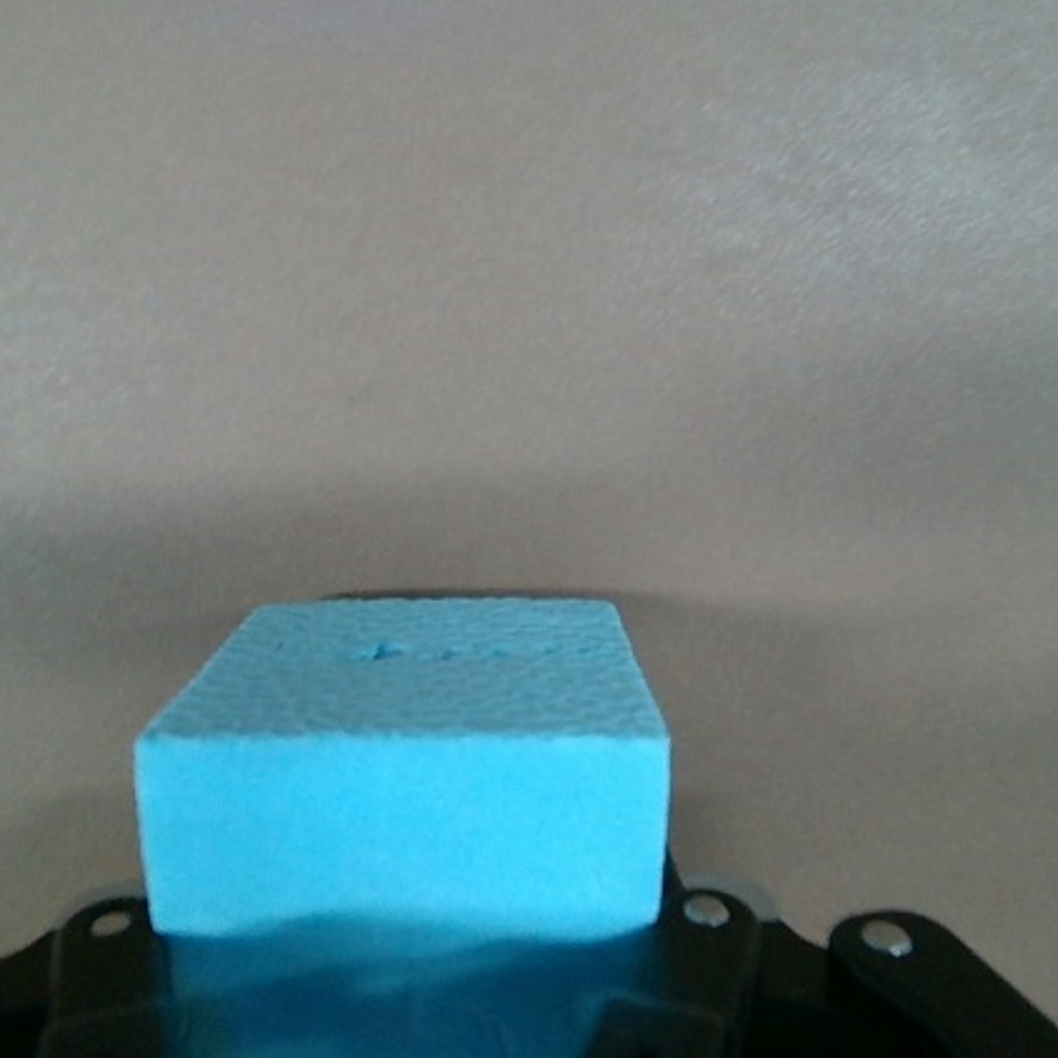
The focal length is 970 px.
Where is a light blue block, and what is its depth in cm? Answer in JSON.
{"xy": [433, 764], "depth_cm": 10.3}
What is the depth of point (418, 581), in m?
0.170
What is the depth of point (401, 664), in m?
0.129
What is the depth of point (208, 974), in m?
0.108
